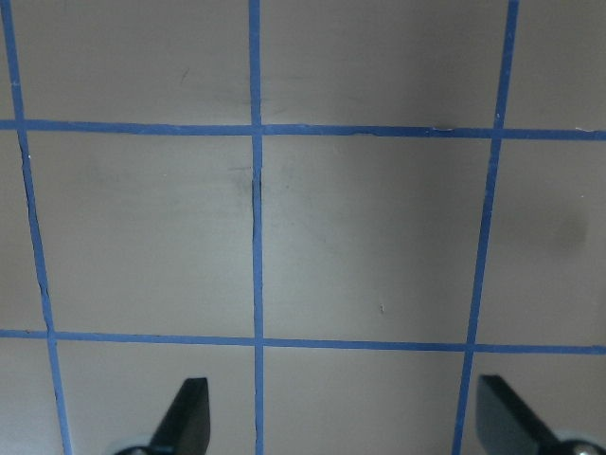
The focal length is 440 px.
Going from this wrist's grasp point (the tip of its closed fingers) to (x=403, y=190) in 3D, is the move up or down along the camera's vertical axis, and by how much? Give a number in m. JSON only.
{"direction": "up", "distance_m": 0.096}

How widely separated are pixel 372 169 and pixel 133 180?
0.25 m

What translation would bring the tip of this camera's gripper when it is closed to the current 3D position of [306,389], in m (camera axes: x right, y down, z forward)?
(-0.013, 0.133, 0.357)

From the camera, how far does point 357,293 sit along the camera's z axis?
48.5cm

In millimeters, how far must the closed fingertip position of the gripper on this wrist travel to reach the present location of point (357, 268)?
320

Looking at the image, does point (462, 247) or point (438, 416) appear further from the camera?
point (438, 416)

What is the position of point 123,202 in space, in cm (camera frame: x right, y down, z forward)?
(-19.4, -2.6, 46.4)

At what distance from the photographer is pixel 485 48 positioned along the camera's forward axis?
1.369 feet

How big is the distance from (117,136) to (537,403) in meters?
0.56

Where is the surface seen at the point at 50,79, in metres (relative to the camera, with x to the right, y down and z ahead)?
(-0.255, -0.146, 0.433)

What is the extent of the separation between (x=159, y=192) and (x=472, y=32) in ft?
1.14

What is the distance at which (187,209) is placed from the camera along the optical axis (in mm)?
464

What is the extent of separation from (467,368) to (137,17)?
1.671ft

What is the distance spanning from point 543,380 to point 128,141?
53.3cm

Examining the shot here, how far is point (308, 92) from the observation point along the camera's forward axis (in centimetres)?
43.1

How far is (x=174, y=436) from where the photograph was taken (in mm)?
111

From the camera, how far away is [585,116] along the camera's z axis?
431 mm

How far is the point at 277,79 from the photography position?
42.8 centimetres

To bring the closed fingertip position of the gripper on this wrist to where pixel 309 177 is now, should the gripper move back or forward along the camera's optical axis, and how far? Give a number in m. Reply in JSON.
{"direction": "forward", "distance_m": 0.292}

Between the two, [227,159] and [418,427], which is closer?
[227,159]

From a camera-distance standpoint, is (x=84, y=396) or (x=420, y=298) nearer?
(x=420, y=298)

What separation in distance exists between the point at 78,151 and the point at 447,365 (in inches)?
18.37

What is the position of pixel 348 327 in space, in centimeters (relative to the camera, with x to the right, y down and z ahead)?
(4.7, 11.4, 49.6)

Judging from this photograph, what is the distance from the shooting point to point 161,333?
1.649 feet

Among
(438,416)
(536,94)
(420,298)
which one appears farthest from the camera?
(438,416)

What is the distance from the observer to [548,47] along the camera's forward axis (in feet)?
1.36

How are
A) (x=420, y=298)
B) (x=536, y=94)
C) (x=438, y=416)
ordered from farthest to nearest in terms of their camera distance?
(x=438, y=416)
(x=420, y=298)
(x=536, y=94)
